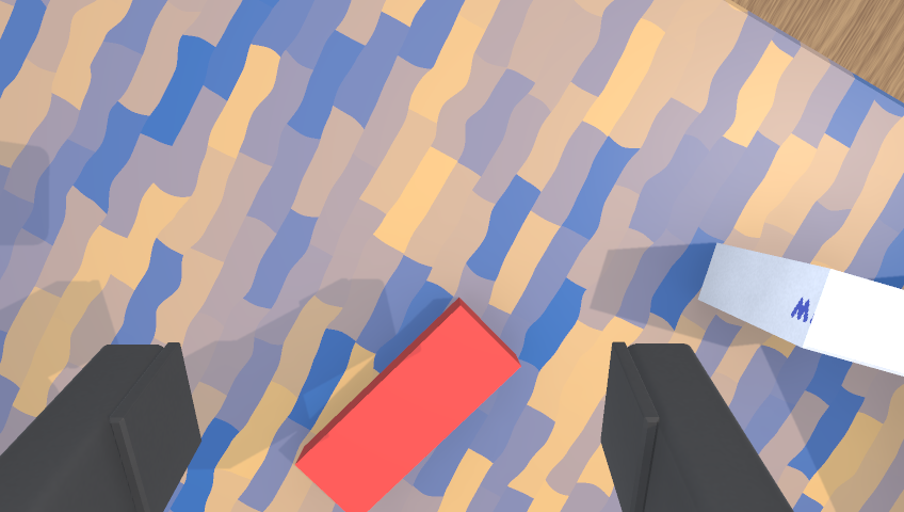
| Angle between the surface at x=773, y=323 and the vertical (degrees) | 0 |
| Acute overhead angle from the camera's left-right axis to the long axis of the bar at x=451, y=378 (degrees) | 44 |
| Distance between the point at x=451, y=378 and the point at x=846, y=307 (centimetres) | 10 |
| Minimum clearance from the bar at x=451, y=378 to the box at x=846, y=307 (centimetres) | 6 |
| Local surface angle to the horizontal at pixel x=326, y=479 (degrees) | 0 |
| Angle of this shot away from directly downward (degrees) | 7 |
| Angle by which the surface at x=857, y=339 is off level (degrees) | 0 |
